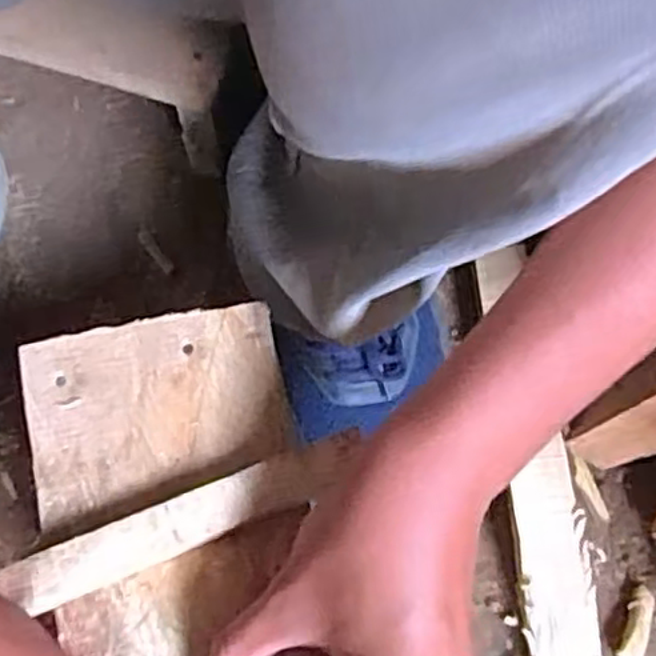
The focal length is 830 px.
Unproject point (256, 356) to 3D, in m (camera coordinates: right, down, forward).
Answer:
(-0.033, 0.014, 0.383)

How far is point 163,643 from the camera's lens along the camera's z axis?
33.8cm

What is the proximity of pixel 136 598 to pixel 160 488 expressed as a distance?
0.156 feet

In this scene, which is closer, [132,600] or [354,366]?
[132,600]

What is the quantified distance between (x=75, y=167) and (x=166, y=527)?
32.0 cm

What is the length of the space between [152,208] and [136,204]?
0.012 metres

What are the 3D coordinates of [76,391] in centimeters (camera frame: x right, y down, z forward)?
(-11.6, 3.0, 37.6)

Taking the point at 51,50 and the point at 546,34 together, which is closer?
the point at 546,34

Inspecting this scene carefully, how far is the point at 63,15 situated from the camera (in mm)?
468

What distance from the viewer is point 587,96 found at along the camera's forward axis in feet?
0.557

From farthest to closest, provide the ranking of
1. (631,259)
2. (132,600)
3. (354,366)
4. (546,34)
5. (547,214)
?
(354,366) > (132,600) > (631,259) > (547,214) > (546,34)

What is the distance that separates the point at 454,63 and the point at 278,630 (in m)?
0.214

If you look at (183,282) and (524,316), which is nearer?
(524,316)

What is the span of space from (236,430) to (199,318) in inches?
2.23

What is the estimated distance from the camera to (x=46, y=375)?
378 millimetres

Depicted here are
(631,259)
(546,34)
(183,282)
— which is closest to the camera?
(546,34)

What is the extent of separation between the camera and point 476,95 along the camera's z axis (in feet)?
0.553

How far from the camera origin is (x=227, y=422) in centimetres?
37.2

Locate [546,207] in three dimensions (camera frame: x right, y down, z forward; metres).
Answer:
(0.055, -0.030, 0.214)

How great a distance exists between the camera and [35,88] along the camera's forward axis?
590mm

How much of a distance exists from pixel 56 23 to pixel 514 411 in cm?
34.7

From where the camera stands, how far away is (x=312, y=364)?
1.499 feet

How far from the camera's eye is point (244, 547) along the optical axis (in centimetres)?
34.9
